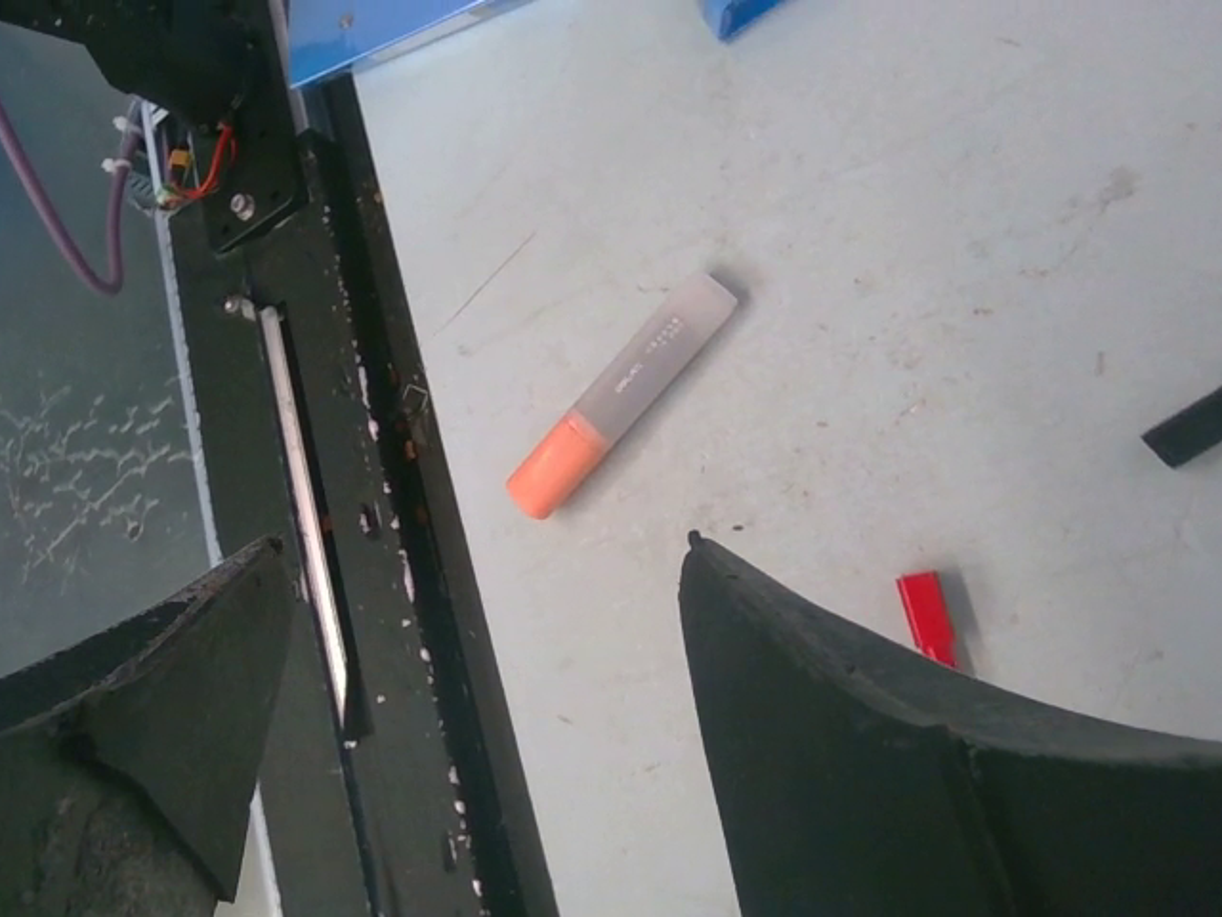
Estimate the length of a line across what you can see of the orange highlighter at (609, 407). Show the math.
Physical size ≈ 11.8 cm
Edge pixels: (520, 509), (720, 283)
Size in the image = √((720 − 520)² + (509 − 283)²) = 302 px
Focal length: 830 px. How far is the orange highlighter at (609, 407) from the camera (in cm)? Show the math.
Distance = focal length × physical size ÷ size in the image = 830 × 11.8 ÷ 302 = 32.4 cm
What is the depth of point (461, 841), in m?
0.357
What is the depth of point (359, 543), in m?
0.402
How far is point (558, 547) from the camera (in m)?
0.349
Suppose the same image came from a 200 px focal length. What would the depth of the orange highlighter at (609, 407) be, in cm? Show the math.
Distance = focal length × physical size ÷ size in the image = 200 × 11.8 ÷ 302 = 7.8 cm
